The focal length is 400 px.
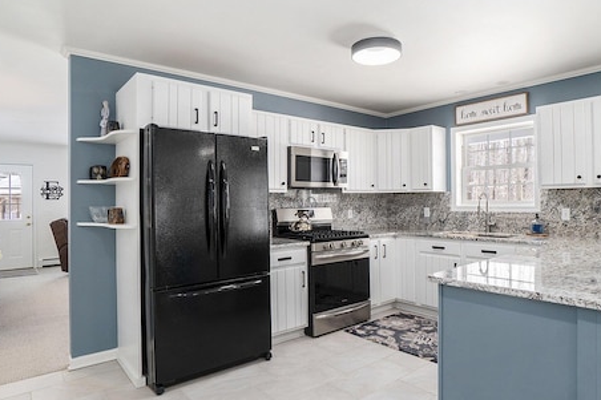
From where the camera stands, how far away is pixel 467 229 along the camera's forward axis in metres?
4.60

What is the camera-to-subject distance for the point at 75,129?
3346mm

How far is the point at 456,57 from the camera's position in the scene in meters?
3.42

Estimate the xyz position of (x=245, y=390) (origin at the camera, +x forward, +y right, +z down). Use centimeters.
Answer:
(279, -38, 131)

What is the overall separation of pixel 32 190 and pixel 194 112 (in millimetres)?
7076

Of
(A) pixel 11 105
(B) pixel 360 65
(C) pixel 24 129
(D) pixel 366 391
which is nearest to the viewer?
(D) pixel 366 391

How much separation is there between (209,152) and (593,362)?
100 inches

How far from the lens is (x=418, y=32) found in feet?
9.65

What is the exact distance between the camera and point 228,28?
2.90 meters

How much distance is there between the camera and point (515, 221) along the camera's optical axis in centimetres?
421

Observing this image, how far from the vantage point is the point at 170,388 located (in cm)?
284

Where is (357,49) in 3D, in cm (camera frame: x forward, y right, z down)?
(309, 44, -115)

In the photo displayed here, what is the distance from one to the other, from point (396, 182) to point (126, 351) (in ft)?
11.1

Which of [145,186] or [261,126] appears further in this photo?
[261,126]

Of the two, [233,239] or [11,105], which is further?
[11,105]

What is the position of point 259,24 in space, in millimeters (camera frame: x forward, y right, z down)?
(2837, -276, -1216)

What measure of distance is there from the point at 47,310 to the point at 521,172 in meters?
5.80

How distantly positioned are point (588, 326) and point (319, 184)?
3123 millimetres

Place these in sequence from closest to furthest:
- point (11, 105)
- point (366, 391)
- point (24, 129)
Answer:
1. point (366, 391)
2. point (11, 105)
3. point (24, 129)

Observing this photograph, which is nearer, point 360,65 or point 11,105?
point 360,65

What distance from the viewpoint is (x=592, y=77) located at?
3.65 meters

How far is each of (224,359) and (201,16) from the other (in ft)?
7.97

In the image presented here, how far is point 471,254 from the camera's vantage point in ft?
12.8
